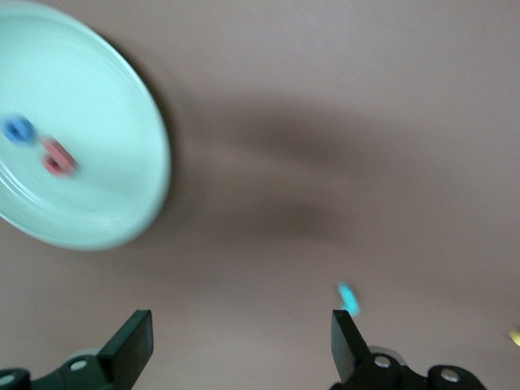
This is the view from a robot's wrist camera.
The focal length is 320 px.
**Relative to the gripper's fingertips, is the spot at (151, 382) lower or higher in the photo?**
Lower.

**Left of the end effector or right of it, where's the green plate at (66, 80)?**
Left.

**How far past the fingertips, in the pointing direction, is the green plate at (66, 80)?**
About 4.3 in.

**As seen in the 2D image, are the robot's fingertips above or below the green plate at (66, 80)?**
Below.

